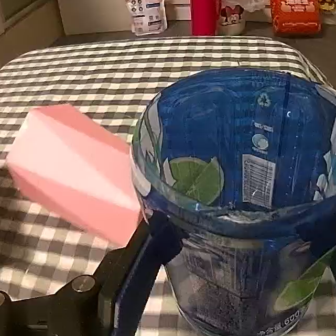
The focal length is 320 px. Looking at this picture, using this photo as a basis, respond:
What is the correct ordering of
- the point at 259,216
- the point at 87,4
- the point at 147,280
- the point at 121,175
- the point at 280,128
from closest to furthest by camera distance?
the point at 259,216
the point at 147,280
the point at 280,128
the point at 121,175
the point at 87,4

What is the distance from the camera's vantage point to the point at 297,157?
0.115 m

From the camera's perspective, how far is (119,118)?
0.920 ft

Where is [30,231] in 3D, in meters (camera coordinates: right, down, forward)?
(-0.098, 0.045, 0.210)

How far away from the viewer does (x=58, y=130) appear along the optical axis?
0.177 metres

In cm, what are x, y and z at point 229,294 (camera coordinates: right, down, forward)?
(1.7, 3.9, 9.3)

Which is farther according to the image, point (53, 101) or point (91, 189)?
point (53, 101)

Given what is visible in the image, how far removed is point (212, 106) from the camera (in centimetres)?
11.4

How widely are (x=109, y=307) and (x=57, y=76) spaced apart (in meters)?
0.330

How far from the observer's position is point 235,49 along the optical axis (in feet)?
1.117

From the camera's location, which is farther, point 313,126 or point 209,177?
point 209,177

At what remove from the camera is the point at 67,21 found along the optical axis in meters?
1.745

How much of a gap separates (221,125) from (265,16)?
5.483 ft

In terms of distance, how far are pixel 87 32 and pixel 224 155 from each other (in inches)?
74.46

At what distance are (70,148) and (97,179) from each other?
25mm

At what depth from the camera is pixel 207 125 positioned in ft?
0.384

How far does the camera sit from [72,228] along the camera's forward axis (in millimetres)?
207
